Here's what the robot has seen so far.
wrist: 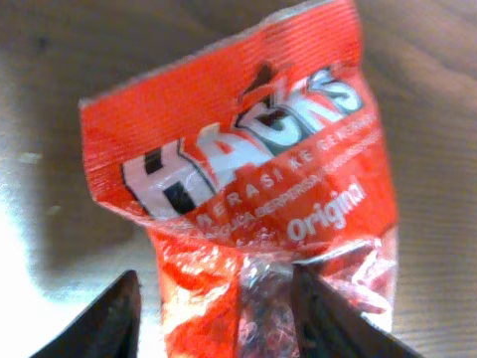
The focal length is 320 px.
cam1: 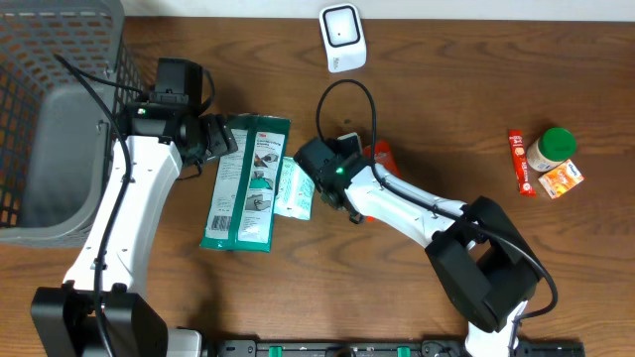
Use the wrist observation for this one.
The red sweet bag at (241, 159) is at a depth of 3.3 inches.
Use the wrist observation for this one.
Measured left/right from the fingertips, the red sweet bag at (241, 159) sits 0.3 inches right.
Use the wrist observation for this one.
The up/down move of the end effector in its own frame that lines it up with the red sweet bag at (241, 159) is 1.6 inches up.
